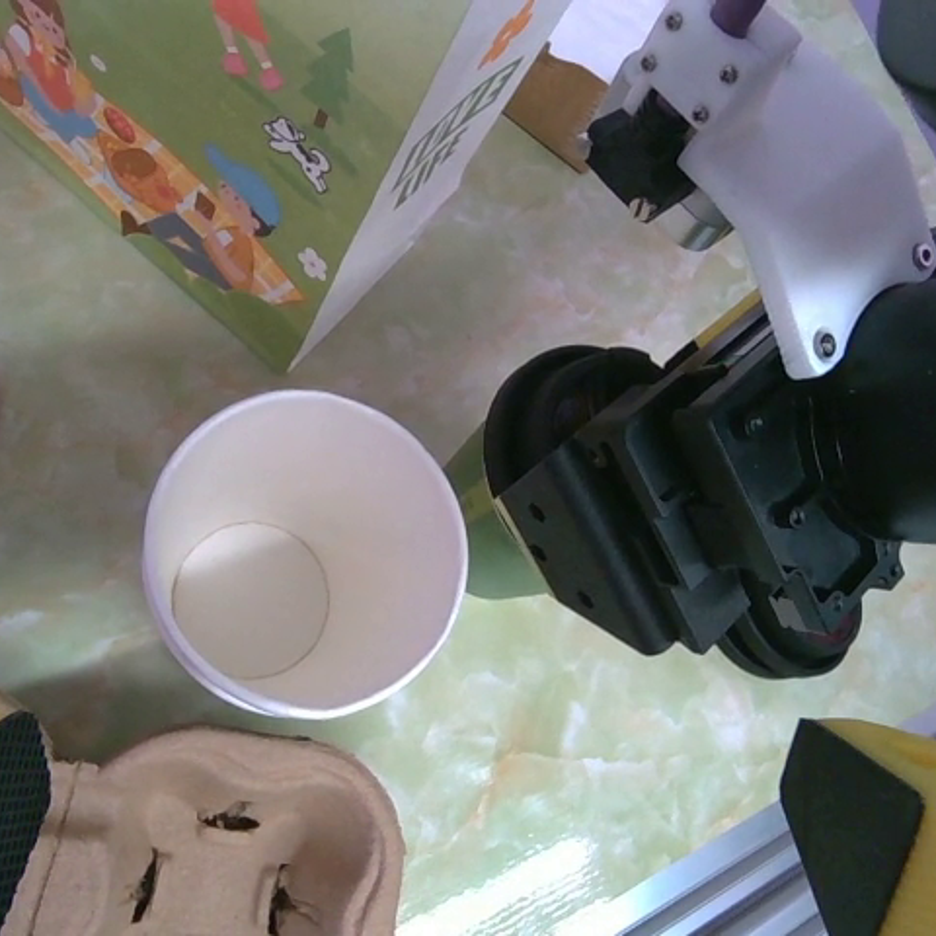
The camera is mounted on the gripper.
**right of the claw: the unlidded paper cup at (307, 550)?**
no

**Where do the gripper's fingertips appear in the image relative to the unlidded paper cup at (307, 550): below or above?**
below

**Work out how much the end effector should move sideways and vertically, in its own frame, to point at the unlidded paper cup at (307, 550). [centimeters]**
left: 4.4 centimeters; down: 10.9 centimeters

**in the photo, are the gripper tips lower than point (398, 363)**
yes

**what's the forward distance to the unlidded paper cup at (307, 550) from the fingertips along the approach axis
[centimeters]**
18.6 centimeters

